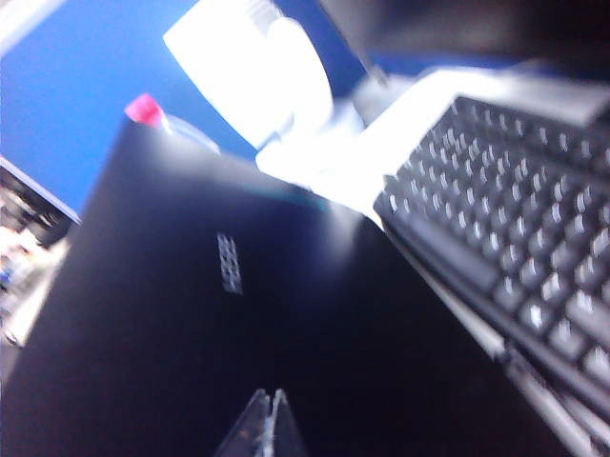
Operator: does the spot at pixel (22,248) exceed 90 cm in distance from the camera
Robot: Yep.
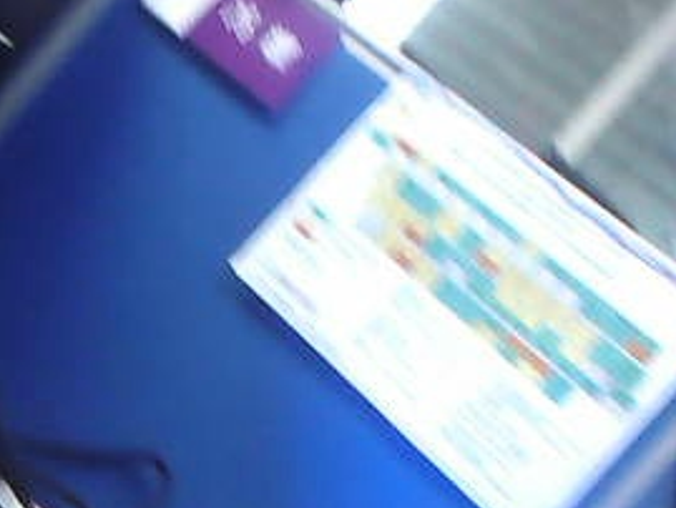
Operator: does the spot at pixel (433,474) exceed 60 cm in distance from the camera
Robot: Yep.
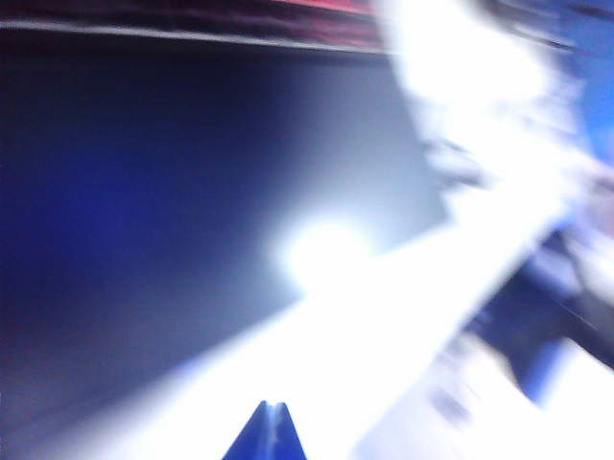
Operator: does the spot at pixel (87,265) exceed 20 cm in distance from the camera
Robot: Nope.
